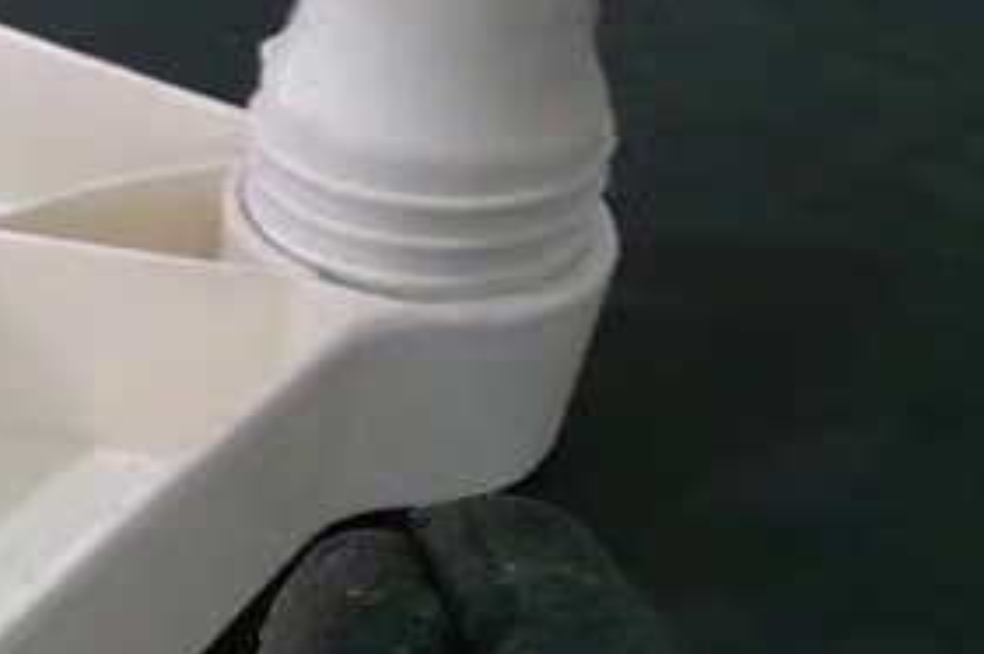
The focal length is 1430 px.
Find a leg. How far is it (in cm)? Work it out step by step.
Position in the image: (432, 208)
Edges: (260, 78), (604, 78)
Size in the image = 604 − 260 = 344 px
Actual size ≈ 4.6 cm
Depth = focal length × actual size / size in the image = 1430 × 4.6 / 344 = 19.1 cm
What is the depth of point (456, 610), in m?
0.08
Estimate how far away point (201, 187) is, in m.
0.21
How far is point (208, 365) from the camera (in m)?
0.20
